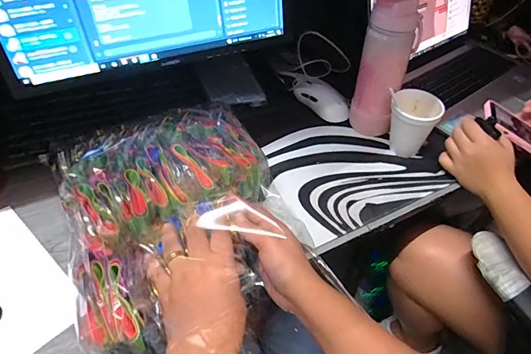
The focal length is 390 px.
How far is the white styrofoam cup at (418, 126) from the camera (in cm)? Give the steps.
Endpoints: (414, 88), (414, 156)
True size: about 10.7 cm
Size in pixels = 156 - 88 = 68 px
Depth = focal length * true size / size in pixels = 390 * 10.7 / 68 = 61.4 cm
